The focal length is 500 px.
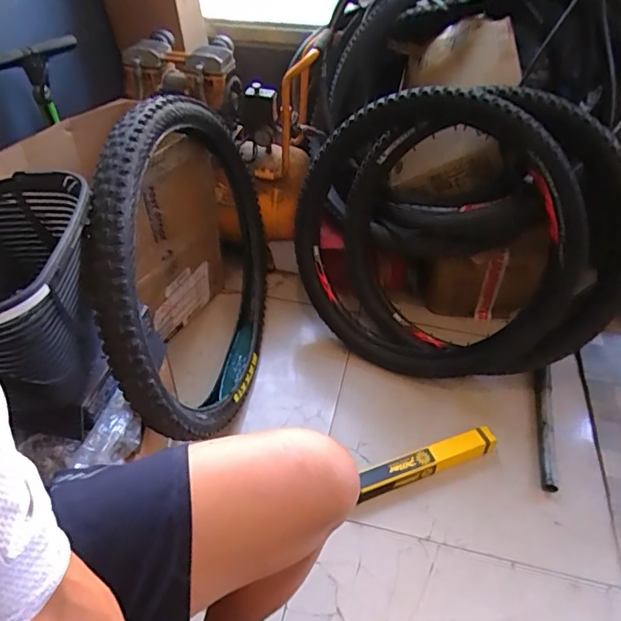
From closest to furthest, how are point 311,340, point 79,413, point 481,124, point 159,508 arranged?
point 159,508 < point 79,413 < point 481,124 < point 311,340

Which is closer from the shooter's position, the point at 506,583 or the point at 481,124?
the point at 506,583

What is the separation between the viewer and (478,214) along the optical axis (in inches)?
45.81

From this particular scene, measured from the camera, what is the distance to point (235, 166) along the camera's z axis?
122.4 cm

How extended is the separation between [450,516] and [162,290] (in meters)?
0.80

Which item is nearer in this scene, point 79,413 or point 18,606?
point 18,606

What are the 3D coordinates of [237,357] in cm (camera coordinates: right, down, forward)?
(-18.4, 11.8, 126.3)

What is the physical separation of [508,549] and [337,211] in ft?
2.88

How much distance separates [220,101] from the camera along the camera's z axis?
4.119ft

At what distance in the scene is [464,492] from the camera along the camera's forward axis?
1045 millimetres

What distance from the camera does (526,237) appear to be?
1.22m

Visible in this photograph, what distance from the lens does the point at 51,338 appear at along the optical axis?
65.5 cm

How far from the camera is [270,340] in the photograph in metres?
1.41

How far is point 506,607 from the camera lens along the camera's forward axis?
0.89 m

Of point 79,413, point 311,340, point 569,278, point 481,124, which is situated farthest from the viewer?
point 311,340

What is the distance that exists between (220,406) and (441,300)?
0.72 metres

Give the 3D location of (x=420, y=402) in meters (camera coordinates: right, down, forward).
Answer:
(0.272, 0.227, 1.229)

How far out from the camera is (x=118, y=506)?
0.46 metres

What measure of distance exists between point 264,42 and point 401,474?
4.177 ft

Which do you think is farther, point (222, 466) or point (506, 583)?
point (506, 583)

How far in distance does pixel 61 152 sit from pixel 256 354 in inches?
25.02

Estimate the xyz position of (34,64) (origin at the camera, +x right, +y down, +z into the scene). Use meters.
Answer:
(-0.598, -0.533, 1.080)

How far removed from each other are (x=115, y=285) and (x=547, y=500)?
3.086ft
